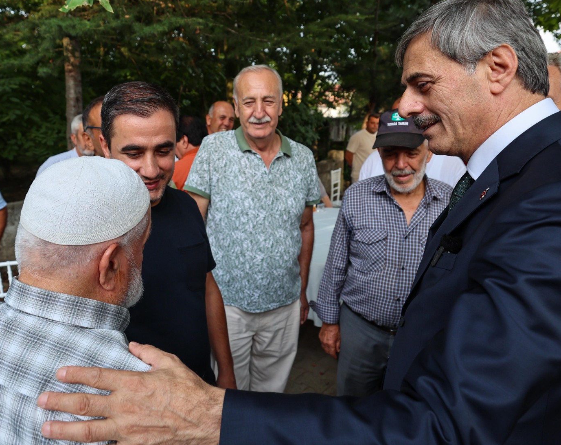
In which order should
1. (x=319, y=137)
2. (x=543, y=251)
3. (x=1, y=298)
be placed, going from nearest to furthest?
(x=543, y=251), (x=1, y=298), (x=319, y=137)

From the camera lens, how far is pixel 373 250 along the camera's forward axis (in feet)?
8.66

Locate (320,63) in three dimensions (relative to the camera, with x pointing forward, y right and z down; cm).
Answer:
(698, 64, -255)

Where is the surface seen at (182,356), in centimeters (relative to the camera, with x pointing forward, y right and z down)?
(183, -41, 57)

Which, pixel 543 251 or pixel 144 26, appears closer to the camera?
pixel 543 251

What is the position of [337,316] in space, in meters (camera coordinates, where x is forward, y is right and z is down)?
(2.93, 0.38, 0.63)

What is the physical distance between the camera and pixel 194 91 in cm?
901

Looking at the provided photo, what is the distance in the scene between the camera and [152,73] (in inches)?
322

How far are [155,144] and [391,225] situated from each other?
1.46 m

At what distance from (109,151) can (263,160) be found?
1.16 m

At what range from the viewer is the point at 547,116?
1.17 meters

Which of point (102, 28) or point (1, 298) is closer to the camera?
point (1, 298)

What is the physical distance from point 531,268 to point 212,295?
1.72 meters

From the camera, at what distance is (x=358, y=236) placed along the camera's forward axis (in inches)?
106

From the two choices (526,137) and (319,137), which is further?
(319,137)

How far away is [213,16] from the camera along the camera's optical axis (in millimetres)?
5991

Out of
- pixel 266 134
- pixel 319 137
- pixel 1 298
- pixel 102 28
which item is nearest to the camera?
pixel 266 134

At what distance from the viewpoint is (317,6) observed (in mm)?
7001

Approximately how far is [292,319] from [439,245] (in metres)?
1.98

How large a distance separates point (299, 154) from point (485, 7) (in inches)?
77.2

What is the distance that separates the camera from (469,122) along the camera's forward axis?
49.7 inches

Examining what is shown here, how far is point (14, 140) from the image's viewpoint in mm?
7405

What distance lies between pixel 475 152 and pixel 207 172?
1.91 meters
